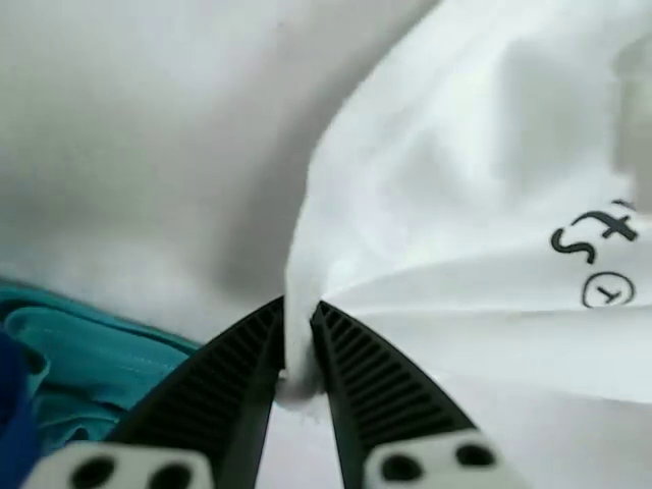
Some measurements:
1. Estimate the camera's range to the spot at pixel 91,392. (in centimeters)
15.6
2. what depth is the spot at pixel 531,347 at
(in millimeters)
153
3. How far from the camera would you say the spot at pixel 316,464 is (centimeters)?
19.2
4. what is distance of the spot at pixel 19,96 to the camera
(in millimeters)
116
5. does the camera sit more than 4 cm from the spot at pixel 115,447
Yes.
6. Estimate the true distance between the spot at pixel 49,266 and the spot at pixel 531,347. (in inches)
6.1
